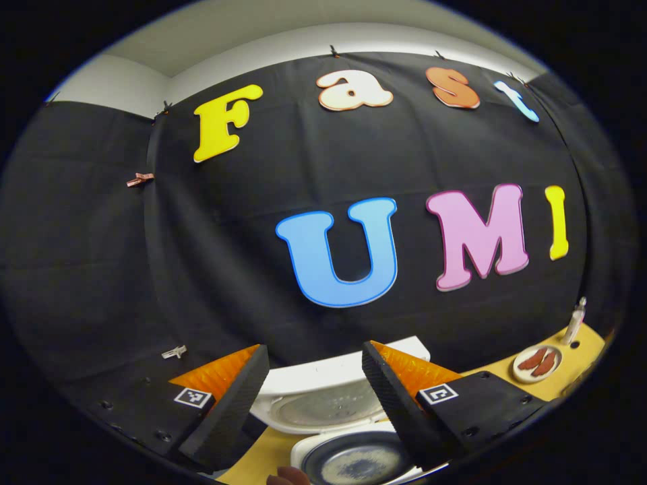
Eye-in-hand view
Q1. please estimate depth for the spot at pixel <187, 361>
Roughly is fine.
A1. The spot at pixel <187, 361> sits 53 cm from the camera.

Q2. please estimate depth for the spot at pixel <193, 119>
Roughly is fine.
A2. The spot at pixel <193, 119> sits 55 cm from the camera.

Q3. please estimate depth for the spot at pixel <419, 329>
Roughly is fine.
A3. The spot at pixel <419, 329> sits 47 cm from the camera.

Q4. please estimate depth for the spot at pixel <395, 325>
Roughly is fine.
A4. The spot at pixel <395, 325> sits 48 cm from the camera.

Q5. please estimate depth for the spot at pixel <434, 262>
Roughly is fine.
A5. The spot at pixel <434, 262> sits 47 cm from the camera.

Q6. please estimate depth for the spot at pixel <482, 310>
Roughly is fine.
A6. The spot at pixel <482, 310> sits 44 cm from the camera.

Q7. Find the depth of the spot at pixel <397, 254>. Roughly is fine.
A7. From the lens, the spot at pixel <397, 254> is about 49 cm away.

